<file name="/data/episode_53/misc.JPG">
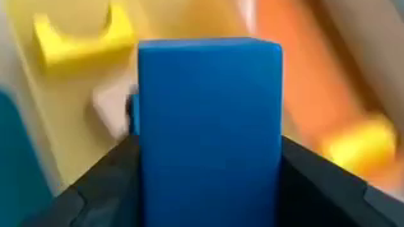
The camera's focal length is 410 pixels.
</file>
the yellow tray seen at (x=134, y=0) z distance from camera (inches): 11.4
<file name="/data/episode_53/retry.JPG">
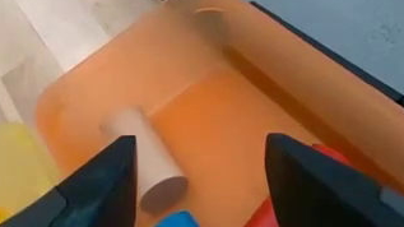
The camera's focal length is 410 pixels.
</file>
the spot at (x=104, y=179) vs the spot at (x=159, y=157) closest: spot at (x=104, y=179)
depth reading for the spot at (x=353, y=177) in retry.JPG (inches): 3.3
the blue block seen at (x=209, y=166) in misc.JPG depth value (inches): 3.5
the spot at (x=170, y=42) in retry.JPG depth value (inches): 10.0
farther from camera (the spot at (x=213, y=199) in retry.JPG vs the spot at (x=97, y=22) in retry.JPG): spot at (x=97, y=22) in retry.JPG
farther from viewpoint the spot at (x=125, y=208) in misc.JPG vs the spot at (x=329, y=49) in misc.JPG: spot at (x=329, y=49) in misc.JPG
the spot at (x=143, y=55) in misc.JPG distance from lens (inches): 3.3
